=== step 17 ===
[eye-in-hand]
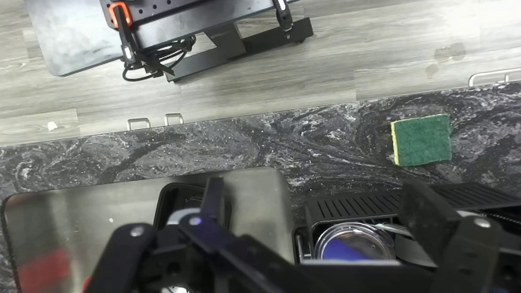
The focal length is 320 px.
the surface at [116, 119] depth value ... 152 cm
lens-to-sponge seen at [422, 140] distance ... 50 cm
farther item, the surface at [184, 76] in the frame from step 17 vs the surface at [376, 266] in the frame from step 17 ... the surface at [184, 76] in the frame from step 17
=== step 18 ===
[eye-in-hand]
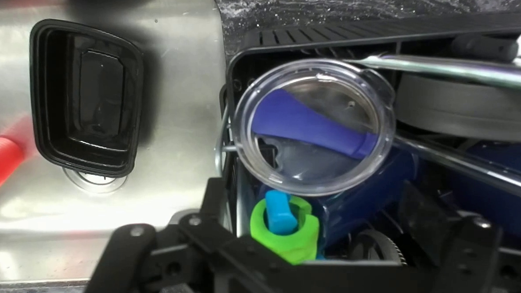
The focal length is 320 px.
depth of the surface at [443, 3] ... 31 cm
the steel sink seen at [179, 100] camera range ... 52 cm
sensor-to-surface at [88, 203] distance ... 60 cm
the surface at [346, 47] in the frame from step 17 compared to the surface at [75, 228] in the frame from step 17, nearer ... the surface at [75, 228] in the frame from step 17
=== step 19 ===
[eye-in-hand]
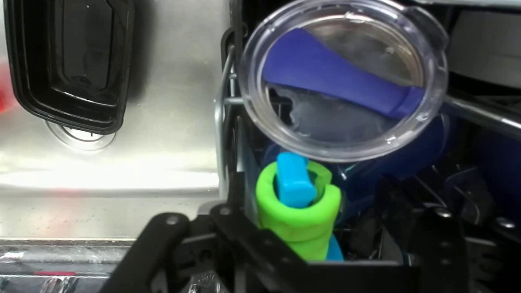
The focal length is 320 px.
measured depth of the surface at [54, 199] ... 56 cm
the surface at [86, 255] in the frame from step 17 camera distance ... 74 cm
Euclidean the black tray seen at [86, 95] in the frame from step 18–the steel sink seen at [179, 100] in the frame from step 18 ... 15 cm
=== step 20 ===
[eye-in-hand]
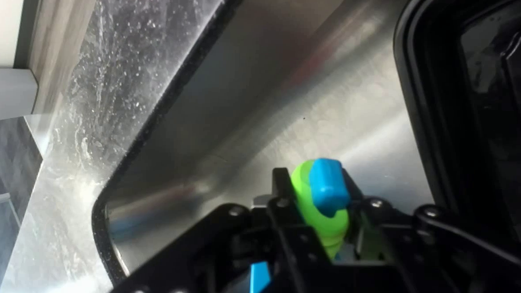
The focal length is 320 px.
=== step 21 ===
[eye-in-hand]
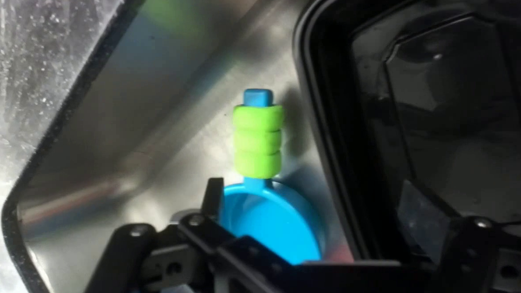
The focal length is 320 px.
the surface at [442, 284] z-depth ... 8 cm
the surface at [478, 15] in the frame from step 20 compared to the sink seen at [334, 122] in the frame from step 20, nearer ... the surface at [478, 15] in the frame from step 20
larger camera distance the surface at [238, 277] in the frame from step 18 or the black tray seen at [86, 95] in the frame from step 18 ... the black tray seen at [86, 95] in the frame from step 18
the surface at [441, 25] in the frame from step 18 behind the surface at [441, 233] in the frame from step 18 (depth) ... 7 cm
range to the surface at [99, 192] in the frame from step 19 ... 57 cm
